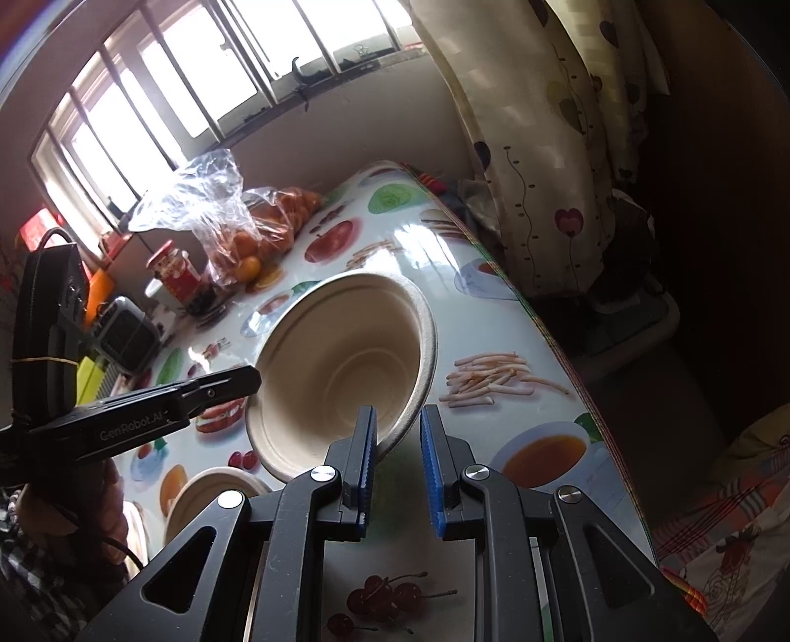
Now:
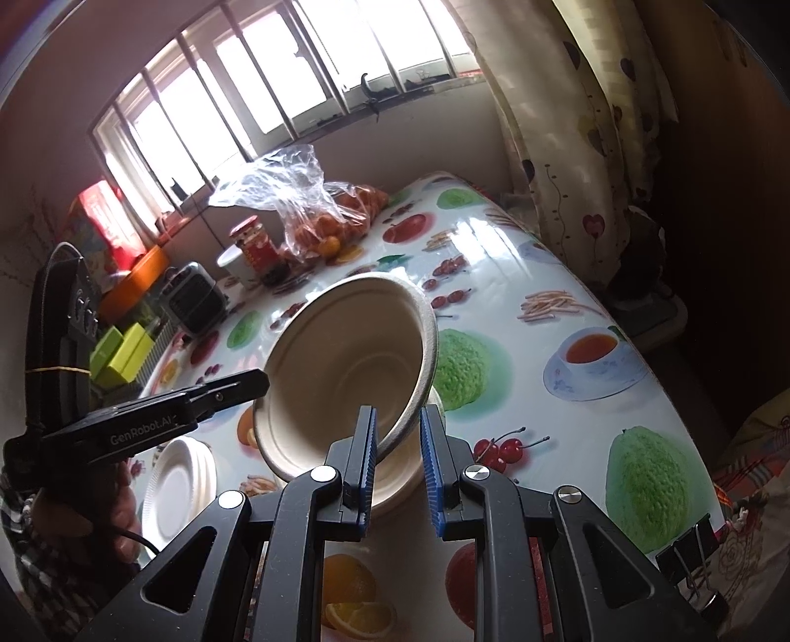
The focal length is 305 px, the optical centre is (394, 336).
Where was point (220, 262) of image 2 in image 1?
[148, 292]
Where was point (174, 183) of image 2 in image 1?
[110, 202]
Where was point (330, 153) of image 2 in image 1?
[257, 152]
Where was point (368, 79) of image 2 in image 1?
[300, 64]
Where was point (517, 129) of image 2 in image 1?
[466, 103]
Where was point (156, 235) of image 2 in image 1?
[100, 257]
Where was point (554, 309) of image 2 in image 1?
[495, 388]
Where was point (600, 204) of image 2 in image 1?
[576, 193]
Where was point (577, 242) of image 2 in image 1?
[548, 242]
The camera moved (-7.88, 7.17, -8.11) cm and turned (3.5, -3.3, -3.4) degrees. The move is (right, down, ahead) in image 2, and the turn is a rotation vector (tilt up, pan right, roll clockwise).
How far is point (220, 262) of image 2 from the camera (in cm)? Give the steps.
In image 1: (148, 292)
Lens distortion: too large to triangulate
Depth by eye ≈ 55.9 cm
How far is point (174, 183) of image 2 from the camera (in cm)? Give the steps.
In image 1: (110, 202)
Lens distortion: too large to triangulate
Depth by eye ≈ 63.9 cm
